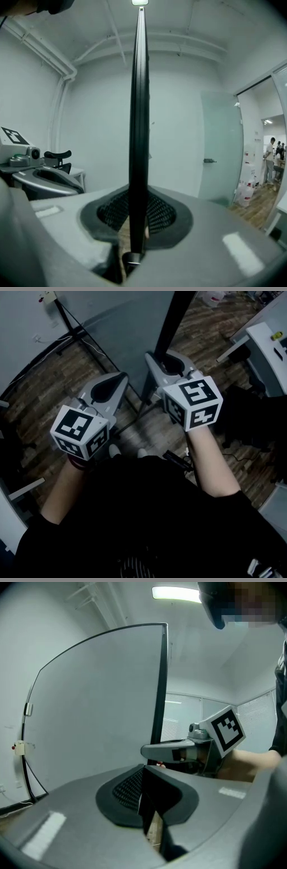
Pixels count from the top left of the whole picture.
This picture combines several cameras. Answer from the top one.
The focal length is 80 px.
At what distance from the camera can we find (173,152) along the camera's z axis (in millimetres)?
1442

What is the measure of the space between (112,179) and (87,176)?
572 mm

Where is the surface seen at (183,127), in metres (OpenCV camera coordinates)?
(0.706, -0.284, 1.435)

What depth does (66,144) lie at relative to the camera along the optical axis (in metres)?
1.524

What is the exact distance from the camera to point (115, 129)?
4.874 feet

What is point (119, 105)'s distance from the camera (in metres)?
1.484

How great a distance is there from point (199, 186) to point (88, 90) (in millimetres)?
3098

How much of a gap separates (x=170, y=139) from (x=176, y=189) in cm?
95.2

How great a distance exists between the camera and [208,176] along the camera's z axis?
1360 mm

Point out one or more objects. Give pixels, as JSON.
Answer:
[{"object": "door", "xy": [220, 146]}]

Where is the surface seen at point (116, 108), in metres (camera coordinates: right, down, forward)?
(-0.509, -0.676, 1.486)

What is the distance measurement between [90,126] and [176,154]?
1.718 metres

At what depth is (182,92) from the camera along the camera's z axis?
143.5cm

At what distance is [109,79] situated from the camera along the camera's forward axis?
1495 mm

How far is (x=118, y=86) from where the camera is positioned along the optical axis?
58.51 inches
